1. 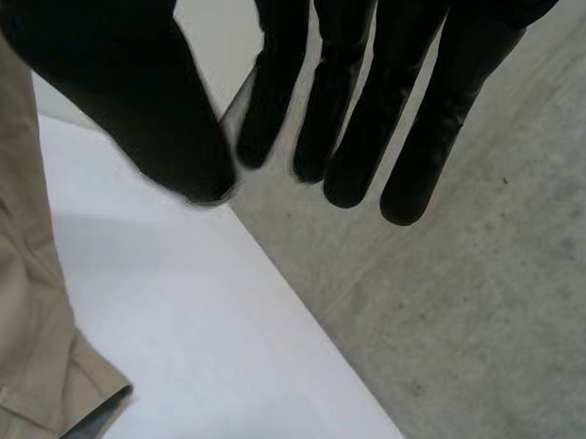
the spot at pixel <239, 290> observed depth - 67 cm
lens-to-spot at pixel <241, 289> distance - 68 cm
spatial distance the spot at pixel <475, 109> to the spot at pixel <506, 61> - 9 cm
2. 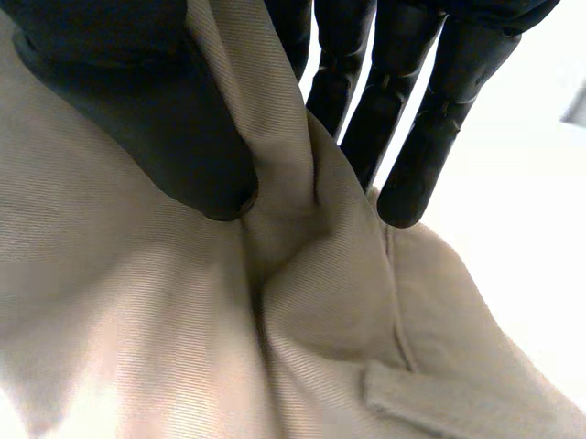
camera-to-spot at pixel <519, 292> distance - 65 cm
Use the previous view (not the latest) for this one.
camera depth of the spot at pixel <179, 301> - 54 cm
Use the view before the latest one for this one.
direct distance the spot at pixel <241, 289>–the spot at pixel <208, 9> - 64 cm
